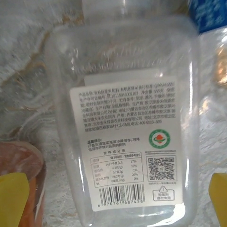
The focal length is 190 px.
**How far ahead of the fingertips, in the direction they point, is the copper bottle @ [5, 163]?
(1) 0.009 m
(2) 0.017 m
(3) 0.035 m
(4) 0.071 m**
(3)

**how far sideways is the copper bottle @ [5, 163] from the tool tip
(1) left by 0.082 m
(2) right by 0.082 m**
(1)

